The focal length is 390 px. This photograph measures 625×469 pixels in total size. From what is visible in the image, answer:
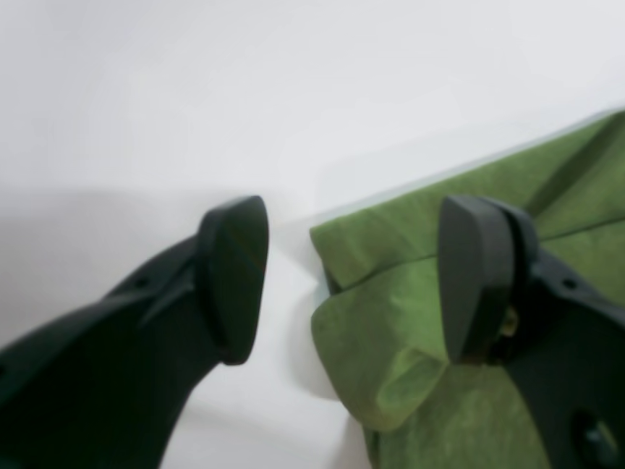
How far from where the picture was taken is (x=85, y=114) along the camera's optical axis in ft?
0.776

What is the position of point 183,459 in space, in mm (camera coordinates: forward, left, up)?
(240, 75, -133)

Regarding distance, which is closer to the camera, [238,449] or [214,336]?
[214,336]

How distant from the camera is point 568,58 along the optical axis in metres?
0.146

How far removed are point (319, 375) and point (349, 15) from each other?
0.569 ft

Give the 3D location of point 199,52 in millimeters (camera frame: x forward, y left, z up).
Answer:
(206, 55, 90)

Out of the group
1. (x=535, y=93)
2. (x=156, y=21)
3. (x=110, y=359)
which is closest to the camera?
(x=110, y=359)

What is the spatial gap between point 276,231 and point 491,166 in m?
0.106

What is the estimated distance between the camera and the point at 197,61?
0.680 ft

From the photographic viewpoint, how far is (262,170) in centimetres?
20.2

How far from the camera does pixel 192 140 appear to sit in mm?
213

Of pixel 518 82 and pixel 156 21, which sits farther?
pixel 156 21

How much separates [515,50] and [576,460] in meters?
0.151

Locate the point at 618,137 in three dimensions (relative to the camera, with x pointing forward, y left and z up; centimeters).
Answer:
(13.9, -11.8, 3.8)

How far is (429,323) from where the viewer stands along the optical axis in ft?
0.555

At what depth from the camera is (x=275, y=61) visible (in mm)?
193

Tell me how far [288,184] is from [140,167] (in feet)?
0.283

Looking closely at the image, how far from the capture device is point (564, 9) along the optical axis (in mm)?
145

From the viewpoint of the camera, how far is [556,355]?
0.069 meters

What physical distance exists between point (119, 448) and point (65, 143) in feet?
0.726

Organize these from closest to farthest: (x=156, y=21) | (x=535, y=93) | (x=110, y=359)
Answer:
(x=110, y=359), (x=535, y=93), (x=156, y=21)

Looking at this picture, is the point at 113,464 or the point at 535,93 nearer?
the point at 113,464

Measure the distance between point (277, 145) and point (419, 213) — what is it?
7.7 cm
